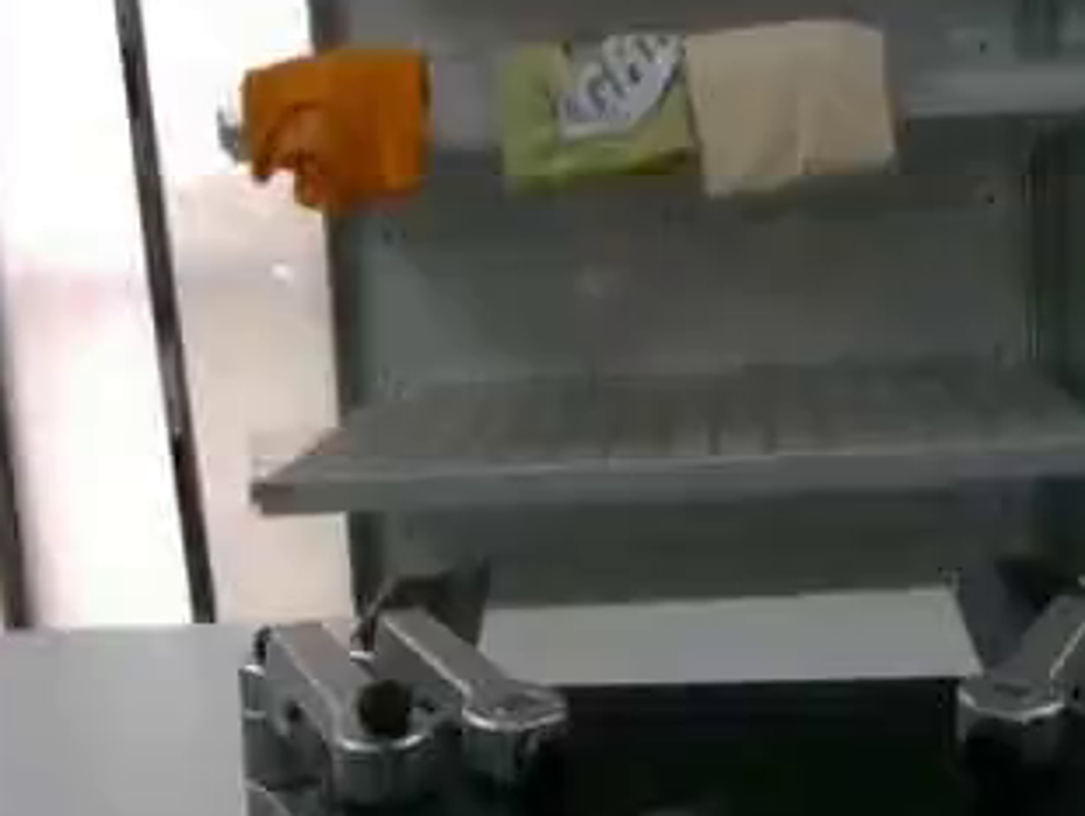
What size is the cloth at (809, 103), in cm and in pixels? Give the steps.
True size ≈ 18.4 cm
Endpoints: (695, 117), (887, 94)
Size in the image = √((887 − 695)² + (117 − 94)²) = 193 px
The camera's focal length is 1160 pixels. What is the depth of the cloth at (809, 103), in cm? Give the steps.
Depth = focal length × true size / size in the image = 1160 × 18.4 / 193 = 110.6 cm
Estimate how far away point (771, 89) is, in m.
1.111
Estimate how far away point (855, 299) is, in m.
1.509
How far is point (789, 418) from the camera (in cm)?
128.3
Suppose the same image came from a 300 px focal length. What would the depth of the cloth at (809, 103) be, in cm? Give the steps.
Depth = focal length × true size / size in the image = 300 × 18.4 / 193 = 28.6 cm
